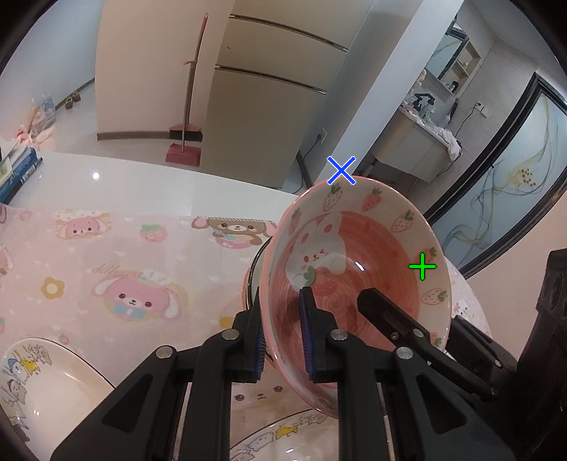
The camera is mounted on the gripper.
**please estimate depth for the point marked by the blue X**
141.3 centimetres.

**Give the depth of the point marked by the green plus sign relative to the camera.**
12.4 centimetres.

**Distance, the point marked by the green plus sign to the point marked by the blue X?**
140.8 centimetres.

